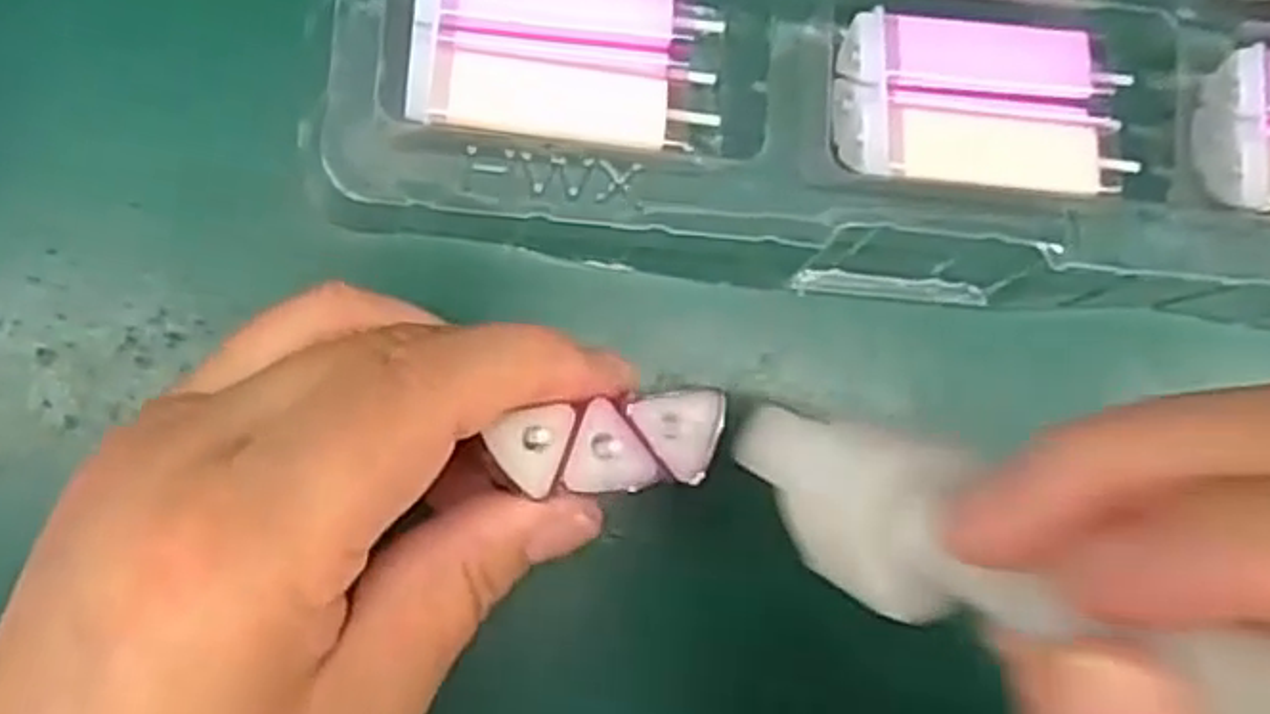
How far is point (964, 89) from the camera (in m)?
0.249
